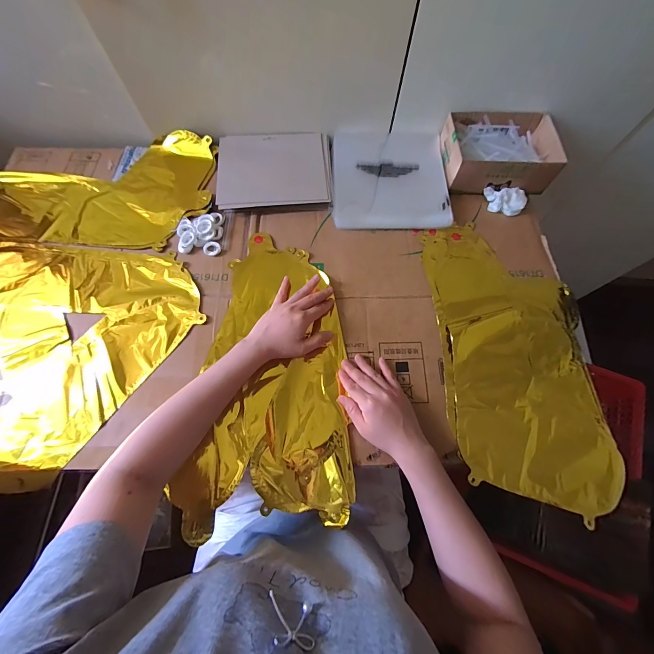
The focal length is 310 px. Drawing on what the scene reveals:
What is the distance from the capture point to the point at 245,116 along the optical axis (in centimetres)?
59.5

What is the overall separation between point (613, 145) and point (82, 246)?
1.010 meters

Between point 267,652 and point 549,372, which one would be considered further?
point 549,372

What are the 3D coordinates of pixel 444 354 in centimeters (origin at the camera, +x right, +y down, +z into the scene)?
(17.6, 4.1, 46.2)

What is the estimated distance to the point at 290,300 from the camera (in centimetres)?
45.4

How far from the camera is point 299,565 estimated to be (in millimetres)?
306

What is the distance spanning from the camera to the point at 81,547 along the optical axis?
0.825 feet

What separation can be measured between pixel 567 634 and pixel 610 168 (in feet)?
4.654

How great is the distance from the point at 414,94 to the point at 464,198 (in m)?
0.232

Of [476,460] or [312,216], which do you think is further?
[312,216]

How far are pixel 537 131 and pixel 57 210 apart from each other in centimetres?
88.6

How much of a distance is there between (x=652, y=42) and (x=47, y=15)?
3.747 ft

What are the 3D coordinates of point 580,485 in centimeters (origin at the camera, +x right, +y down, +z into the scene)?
(33.7, 21.1, 40.9)

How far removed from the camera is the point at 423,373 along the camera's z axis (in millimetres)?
454

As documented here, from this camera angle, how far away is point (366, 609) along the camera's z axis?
0.257 meters

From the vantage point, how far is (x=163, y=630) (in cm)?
21.1

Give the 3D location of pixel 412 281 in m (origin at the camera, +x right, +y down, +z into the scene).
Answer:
(0.140, -0.074, 0.503)

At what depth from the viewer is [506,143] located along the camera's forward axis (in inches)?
21.96

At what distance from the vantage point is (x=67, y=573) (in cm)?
23.2

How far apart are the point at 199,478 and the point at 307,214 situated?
0.459m

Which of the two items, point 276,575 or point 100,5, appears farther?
point 100,5

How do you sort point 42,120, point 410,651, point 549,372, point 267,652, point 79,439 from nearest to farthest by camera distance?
point 267,652, point 410,651, point 79,439, point 549,372, point 42,120

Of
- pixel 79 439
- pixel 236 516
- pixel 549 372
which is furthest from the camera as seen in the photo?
pixel 236 516
